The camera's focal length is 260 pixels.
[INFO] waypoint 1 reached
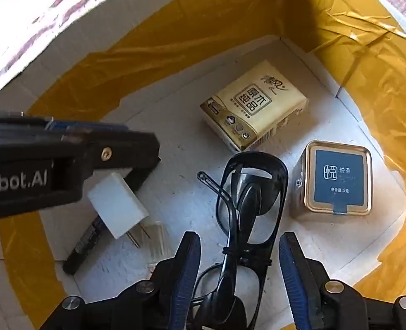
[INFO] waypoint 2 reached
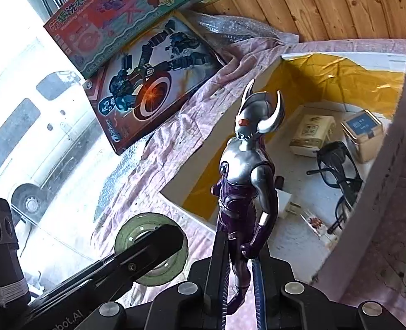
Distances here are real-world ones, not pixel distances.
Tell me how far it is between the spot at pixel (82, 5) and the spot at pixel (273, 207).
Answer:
91.1 cm
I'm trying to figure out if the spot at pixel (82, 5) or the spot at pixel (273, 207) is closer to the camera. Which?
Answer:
the spot at pixel (273, 207)
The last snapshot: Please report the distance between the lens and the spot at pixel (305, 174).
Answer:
34.8 cm
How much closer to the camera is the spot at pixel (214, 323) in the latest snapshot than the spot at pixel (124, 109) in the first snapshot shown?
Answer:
16.4 cm
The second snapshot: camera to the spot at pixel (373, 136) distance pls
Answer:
26.8 cm
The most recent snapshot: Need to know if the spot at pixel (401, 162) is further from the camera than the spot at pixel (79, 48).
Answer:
no
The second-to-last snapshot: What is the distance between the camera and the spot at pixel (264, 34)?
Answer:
22.2 cm
